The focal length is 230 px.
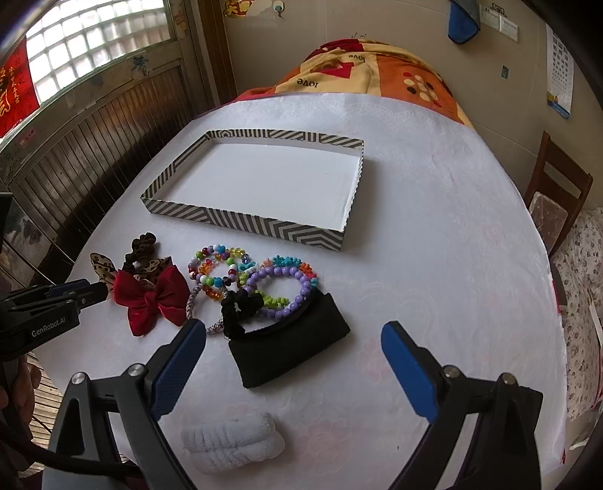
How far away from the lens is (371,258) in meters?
0.26

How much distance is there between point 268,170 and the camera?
0.37 m

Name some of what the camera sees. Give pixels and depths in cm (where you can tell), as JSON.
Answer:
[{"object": "wooden chair", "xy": [557, 192]}, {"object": "white-clothed table", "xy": [433, 264], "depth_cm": 25.2}, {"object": "white fluffy scrunchie", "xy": [230, 446], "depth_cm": 13.2}, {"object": "patterned blanket", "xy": [377, 71], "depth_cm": 46.5}, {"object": "red velvet bow", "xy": [150, 300], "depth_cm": 22.9}]

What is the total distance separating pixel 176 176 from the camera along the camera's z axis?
38.5 cm

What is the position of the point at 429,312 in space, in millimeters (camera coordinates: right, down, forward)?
(154, 61, 219)

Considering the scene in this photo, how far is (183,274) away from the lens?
10.62 inches

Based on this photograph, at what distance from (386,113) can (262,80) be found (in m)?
0.58

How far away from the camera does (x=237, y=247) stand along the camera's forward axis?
28.7 centimetres

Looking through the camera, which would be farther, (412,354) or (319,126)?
(319,126)

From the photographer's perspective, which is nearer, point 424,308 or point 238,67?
point 424,308

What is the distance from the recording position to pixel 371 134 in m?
0.40

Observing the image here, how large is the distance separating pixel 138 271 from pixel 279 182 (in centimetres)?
25.2

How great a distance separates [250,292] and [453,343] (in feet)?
0.76

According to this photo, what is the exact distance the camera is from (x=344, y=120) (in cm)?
41.2

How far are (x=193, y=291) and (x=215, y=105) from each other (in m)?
0.83

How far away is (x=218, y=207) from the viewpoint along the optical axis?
1.090ft

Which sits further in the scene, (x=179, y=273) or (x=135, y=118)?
(x=135, y=118)

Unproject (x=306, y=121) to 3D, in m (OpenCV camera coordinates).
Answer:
(0.033, -0.286, 0.428)
